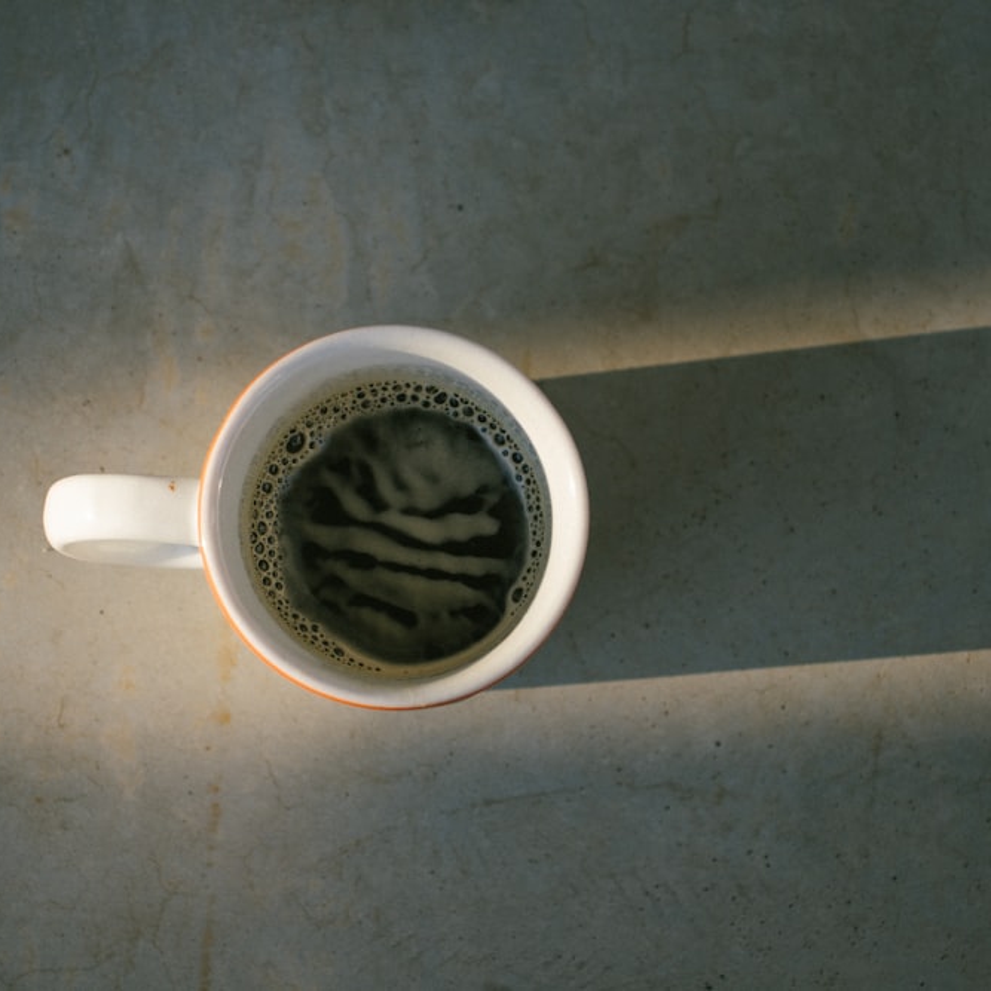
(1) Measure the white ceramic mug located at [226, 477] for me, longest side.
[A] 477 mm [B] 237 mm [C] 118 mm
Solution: C
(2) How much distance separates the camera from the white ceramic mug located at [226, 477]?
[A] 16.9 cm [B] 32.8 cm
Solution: B
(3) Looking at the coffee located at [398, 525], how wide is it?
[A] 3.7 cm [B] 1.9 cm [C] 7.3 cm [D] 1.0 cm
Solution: C
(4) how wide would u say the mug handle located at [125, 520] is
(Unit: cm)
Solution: 1.9 cm
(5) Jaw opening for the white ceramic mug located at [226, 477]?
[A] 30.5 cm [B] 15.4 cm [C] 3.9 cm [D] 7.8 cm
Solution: D
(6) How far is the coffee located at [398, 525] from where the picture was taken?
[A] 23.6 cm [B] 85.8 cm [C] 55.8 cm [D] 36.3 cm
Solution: D
